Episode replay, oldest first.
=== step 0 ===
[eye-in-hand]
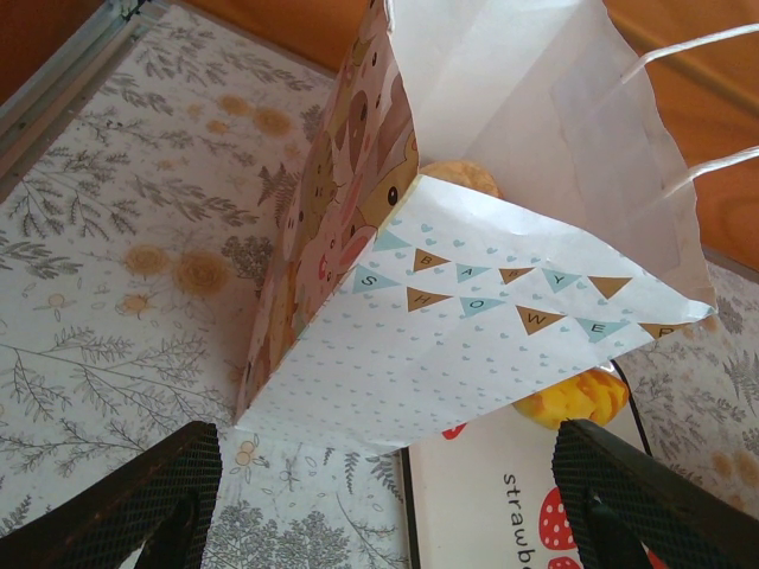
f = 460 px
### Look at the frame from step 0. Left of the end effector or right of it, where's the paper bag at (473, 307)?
right

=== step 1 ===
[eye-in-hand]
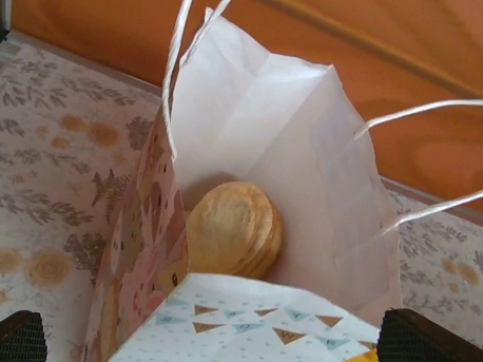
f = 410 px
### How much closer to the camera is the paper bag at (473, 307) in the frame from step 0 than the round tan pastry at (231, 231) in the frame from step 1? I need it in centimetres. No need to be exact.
16 centimetres

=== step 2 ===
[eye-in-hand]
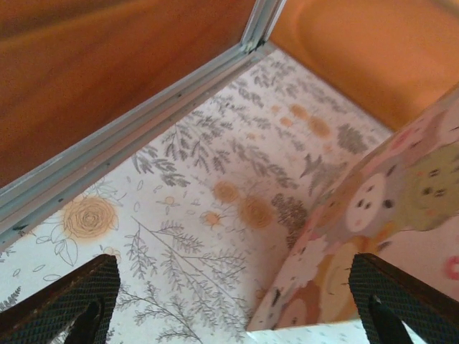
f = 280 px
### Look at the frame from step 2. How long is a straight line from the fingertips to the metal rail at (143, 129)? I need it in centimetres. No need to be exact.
29 centimetres

